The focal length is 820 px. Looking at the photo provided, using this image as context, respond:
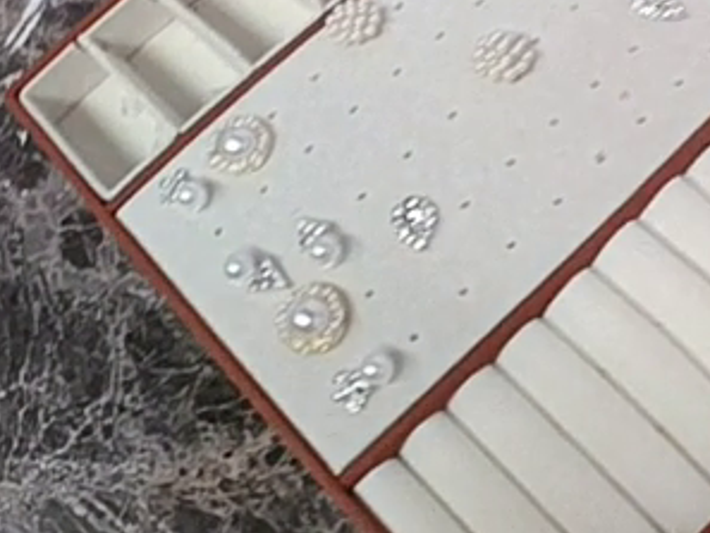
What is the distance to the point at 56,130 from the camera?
21.8 cm

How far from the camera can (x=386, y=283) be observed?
17.6 cm

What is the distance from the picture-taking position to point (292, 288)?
0.181 metres

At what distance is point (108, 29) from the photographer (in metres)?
0.229

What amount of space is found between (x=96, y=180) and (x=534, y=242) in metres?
0.112

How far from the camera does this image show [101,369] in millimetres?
210

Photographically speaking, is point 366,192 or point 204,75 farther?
point 204,75

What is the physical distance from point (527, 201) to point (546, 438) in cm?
5.1

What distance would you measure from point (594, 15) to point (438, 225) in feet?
0.223

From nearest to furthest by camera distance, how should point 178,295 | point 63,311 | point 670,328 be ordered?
1. point 670,328
2. point 178,295
3. point 63,311

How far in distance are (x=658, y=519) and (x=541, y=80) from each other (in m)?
0.102

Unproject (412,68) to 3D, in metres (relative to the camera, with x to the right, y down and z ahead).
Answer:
(0.014, -0.048, 0.196)

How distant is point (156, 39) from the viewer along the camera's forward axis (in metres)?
0.242

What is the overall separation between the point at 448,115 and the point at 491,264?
1.52 inches

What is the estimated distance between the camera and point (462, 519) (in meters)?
0.158

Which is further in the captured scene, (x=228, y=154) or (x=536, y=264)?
(x=228, y=154)

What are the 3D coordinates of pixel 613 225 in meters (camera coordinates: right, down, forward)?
(0.056, -0.009, 0.172)

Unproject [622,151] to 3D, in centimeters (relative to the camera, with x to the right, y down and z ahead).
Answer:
(6.0, -2.6, 17.7)

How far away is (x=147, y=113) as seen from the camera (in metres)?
0.230

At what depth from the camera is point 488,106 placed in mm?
188

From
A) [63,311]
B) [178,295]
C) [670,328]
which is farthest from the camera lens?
[63,311]

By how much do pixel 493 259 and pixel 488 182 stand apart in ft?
0.060
